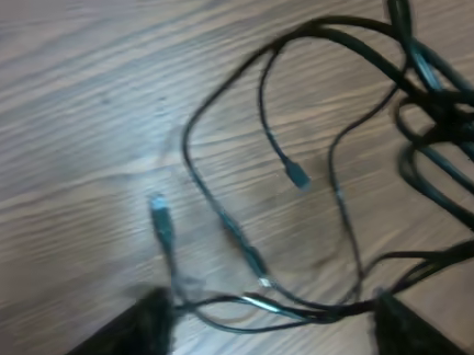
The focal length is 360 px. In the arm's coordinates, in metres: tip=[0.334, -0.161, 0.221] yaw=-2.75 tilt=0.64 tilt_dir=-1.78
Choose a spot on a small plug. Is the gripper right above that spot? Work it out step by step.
Small plug: at (296, 174)
Where the gripper would land: (172, 234)
Error right in the picture ≈ 0.119 m
Error up in the picture ≈ 0.057 m
Picture right, in the arm's axes = (cos(yaw), sin(yaw)) = (cos(-2.75), sin(-2.75)) = (-0.924, -0.382)
Picture up, in the arm's axes = (-sin(yaw), cos(yaw)) = (0.382, -0.924)
Move = error right × picture right + error up × picture up = 0.119 × (-0.924, -0.382) + 0.057 × (0.382, -0.924) = (-0.088, -0.098) m
Target = tip + move = (0.334, -0.161) + (-0.088, -0.098) = (0.246, -0.259) m
Distance to move = √((-0.088)² + (-0.098)²) = 0.132 m
Lined up (within 0.02 m)? 0.132 ≥ 0.02, so no
